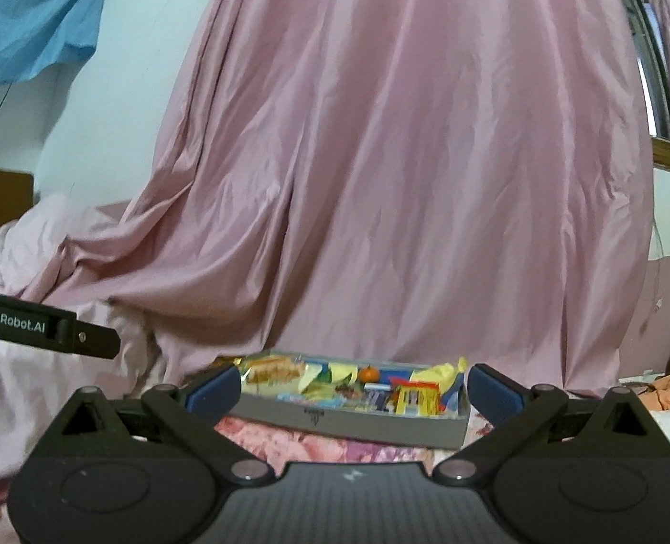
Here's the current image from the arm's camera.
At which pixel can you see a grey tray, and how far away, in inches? x=351, y=419, 14 inches
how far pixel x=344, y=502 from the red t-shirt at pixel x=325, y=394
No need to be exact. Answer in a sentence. I don't see any red t-shirt in this image.
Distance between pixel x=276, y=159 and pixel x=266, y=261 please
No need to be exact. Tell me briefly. Roughly 8 inches in a straight line.
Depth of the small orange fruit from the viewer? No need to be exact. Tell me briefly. Around 22 inches.
